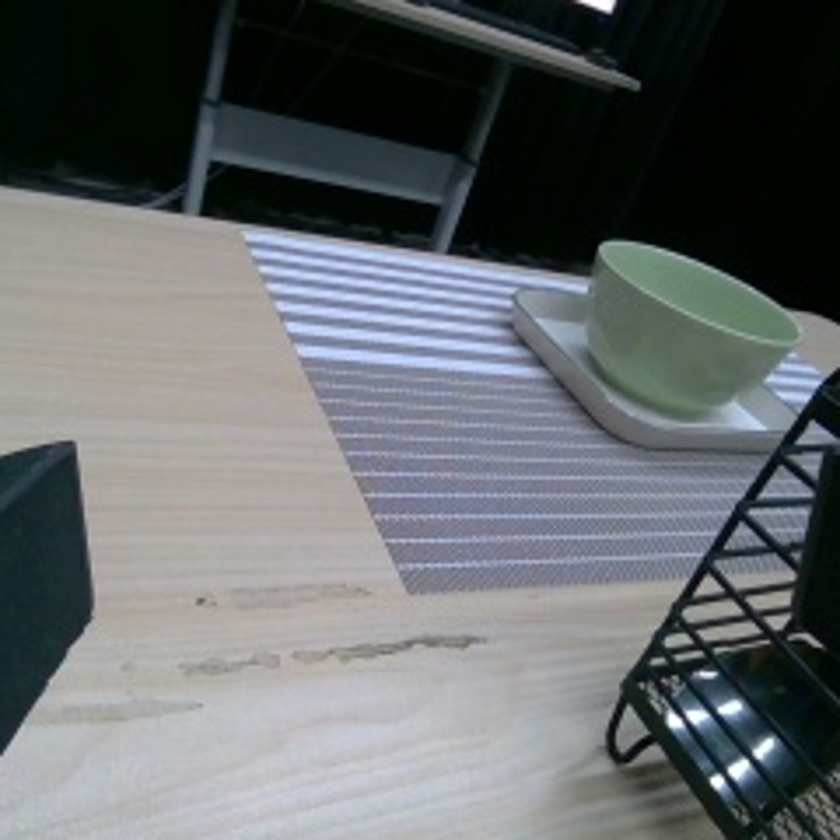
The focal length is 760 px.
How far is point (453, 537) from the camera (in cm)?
29.3
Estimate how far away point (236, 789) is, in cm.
18.7
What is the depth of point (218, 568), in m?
0.245
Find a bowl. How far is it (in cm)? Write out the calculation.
Location: (691, 337)
Endpoints: (590, 300), (768, 371)
Apparent size = √((768 - 590)² + (371 - 300)²) = 192 px
Actual size ≈ 10.1 cm
Distance from the camera = focal length × actual size / apparent size = 760 × 10.1 / 192 = 40.0 cm
